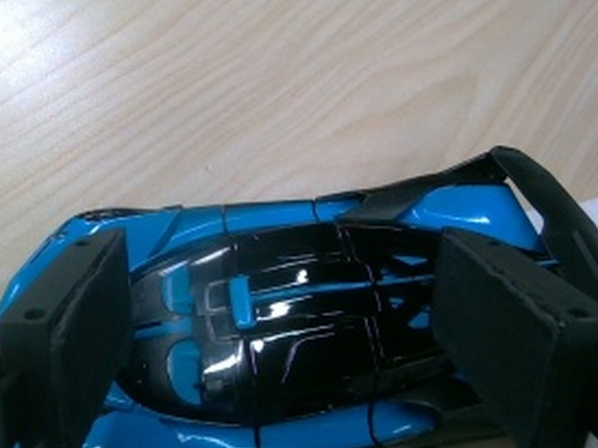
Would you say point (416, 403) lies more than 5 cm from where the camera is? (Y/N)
Y
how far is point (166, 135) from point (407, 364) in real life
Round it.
Roughly 11 cm.
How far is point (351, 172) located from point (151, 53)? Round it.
Around 9 cm, point to point.
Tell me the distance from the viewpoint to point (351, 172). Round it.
Somewhere near 17 cm.
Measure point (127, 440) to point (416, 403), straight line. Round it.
My estimate is 6 cm.
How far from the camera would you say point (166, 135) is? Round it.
The depth is 16 cm.
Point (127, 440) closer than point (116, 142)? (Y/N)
Y
